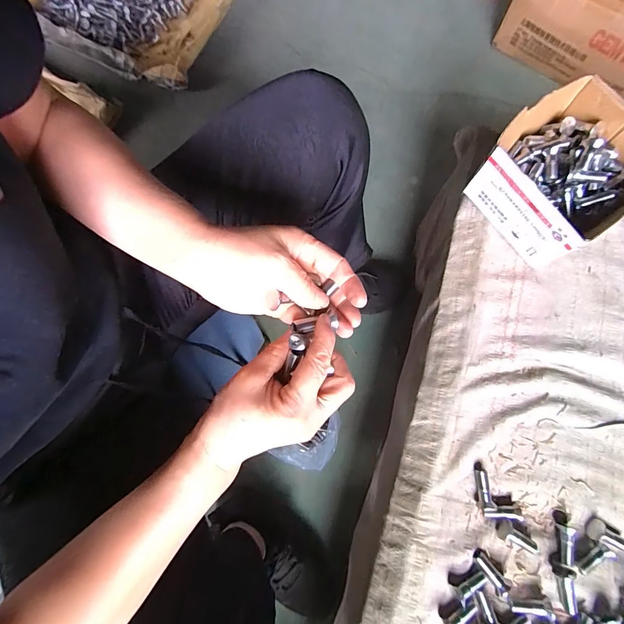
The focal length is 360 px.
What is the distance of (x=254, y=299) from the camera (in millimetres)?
265

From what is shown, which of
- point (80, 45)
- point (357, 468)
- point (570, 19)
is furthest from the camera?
point (80, 45)

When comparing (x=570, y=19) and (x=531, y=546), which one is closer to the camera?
(x=531, y=546)

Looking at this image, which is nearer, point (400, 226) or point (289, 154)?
point (289, 154)

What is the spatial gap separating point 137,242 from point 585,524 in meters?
0.503

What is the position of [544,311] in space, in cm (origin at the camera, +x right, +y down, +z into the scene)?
(26.8, -0.1, 40.2)

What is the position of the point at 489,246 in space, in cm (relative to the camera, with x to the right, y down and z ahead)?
(21.2, -7.8, 41.9)

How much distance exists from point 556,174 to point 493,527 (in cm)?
38.4

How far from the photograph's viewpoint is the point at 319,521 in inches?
24.83

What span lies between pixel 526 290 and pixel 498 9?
3.029 ft

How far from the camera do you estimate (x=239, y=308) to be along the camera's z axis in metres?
0.274

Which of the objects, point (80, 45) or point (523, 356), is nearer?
point (523, 356)

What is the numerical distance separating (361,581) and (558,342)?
418 millimetres

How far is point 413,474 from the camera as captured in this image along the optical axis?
0.375 m

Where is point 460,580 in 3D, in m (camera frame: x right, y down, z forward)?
(0.143, 0.258, 0.336)

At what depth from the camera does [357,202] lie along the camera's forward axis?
0.417 meters

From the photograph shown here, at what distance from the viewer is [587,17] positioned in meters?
0.715

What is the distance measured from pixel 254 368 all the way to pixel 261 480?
0.480 metres

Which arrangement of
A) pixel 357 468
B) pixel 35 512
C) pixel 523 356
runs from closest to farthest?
1. pixel 35 512
2. pixel 523 356
3. pixel 357 468

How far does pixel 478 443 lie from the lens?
36.4 cm

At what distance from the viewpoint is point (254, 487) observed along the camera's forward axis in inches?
25.28

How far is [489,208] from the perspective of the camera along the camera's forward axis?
41.3cm

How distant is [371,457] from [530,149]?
52.6 centimetres
